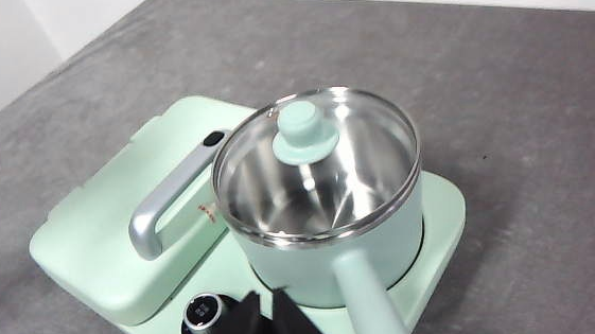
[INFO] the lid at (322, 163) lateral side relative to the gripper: right
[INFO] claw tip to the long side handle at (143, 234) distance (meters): 0.291
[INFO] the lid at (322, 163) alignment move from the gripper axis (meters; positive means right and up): (0.042, -0.033)
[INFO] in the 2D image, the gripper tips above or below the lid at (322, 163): below
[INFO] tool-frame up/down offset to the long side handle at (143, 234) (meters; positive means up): -0.105
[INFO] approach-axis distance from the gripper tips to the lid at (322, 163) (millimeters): 221
